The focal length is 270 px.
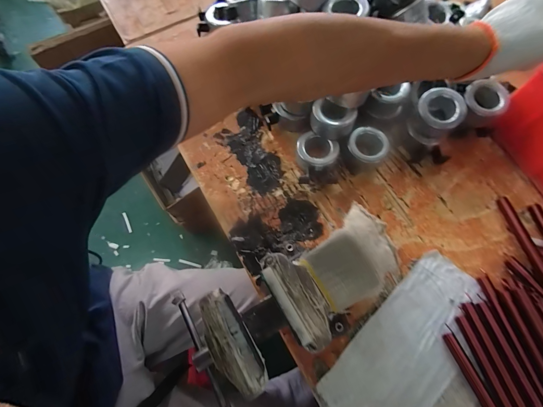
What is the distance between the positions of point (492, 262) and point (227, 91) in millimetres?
458

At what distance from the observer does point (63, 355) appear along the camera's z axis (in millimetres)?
422

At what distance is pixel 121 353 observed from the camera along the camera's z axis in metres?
0.478

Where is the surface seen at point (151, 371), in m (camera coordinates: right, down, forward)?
(-0.240, 0.337, 0.533)

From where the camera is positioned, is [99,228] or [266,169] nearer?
[266,169]

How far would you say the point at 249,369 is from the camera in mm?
249

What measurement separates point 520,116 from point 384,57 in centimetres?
35.9

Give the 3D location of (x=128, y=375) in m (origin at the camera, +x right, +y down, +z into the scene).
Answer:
(-0.254, 0.306, 0.473)

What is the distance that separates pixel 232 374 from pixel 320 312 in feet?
0.340

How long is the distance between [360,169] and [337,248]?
0.208m

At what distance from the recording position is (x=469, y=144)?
1.576ft

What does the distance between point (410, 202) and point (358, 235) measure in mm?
186

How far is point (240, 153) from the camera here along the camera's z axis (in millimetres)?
477

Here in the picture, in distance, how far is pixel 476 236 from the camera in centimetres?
42.4

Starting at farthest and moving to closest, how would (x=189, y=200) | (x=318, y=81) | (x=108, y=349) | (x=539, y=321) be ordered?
(x=189, y=200) → (x=108, y=349) → (x=539, y=321) → (x=318, y=81)

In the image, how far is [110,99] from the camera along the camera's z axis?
181mm

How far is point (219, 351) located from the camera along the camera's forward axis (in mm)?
263

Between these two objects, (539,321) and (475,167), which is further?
(475,167)

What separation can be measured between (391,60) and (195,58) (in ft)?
0.600

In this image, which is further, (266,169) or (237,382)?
(266,169)

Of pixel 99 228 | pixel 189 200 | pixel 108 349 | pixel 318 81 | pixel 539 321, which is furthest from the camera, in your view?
pixel 99 228

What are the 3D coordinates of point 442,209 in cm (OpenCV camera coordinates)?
(28.2, 1.0, 43.9)

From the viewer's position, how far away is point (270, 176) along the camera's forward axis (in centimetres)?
46.0
